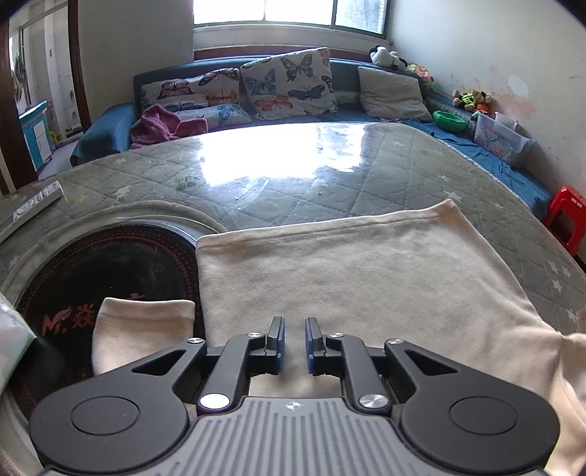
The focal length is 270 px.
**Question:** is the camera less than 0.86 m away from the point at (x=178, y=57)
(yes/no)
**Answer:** no

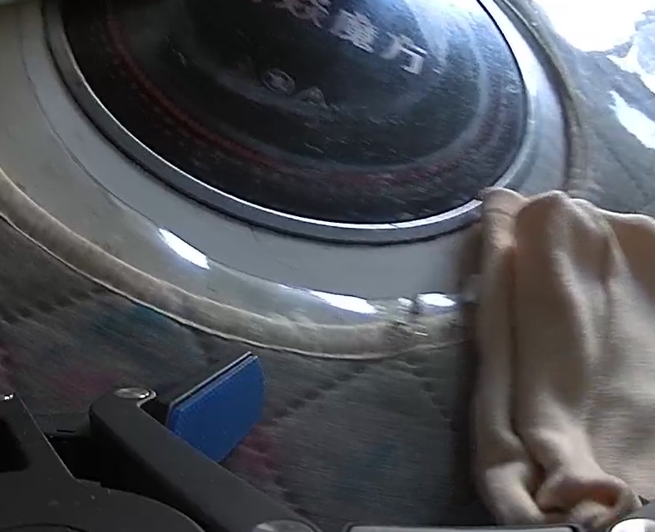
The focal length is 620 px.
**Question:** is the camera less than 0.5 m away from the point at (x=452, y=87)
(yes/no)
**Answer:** yes

